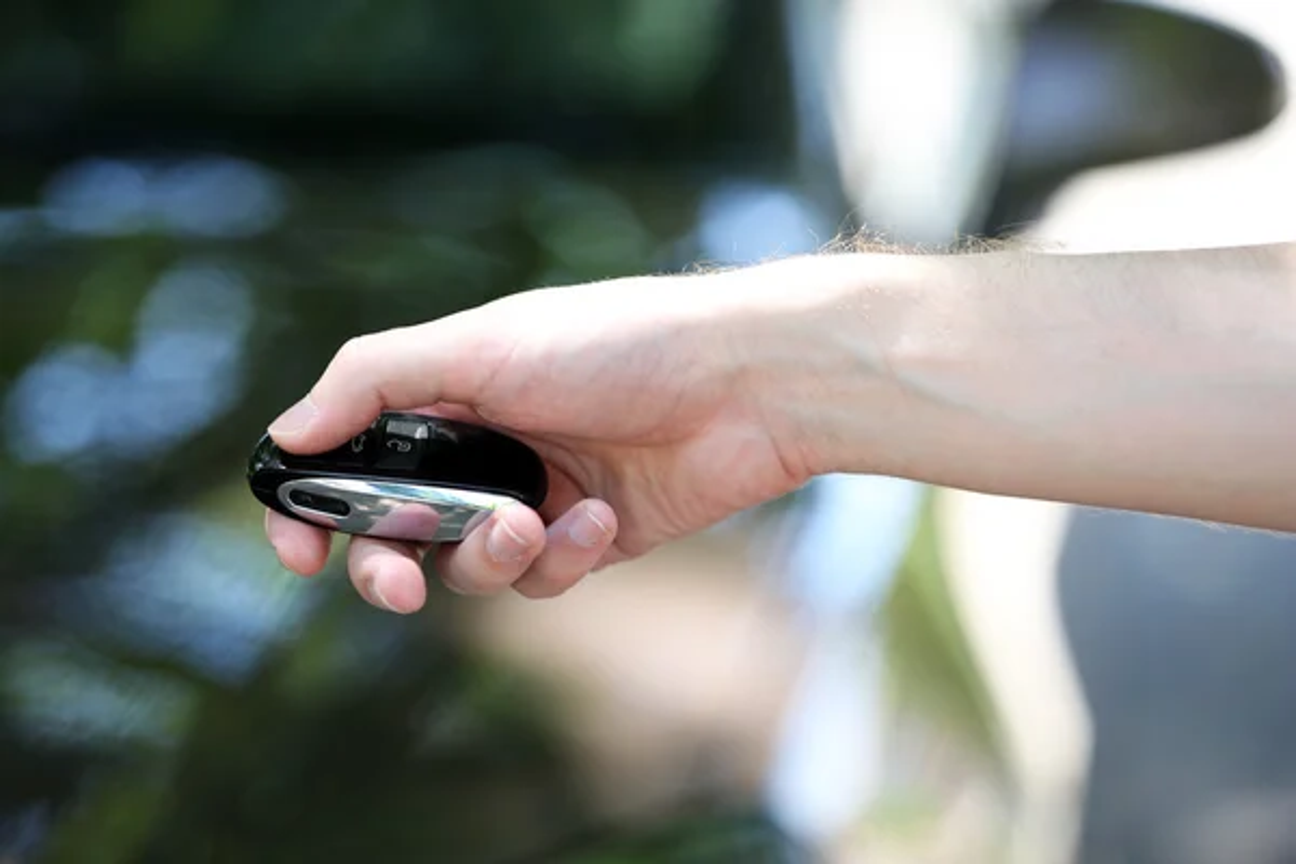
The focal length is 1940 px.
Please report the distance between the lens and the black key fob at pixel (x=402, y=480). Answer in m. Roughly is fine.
About 0.49 meters.

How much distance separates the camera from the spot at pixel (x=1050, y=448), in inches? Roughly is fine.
I'd say 19 inches.

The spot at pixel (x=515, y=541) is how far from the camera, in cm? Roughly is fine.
49 centimeters or so.

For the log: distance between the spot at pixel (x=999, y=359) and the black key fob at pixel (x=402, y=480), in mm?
~153 millimeters

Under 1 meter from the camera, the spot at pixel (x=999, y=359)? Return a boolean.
True

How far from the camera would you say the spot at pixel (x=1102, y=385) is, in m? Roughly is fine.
0.48 meters, roughly.

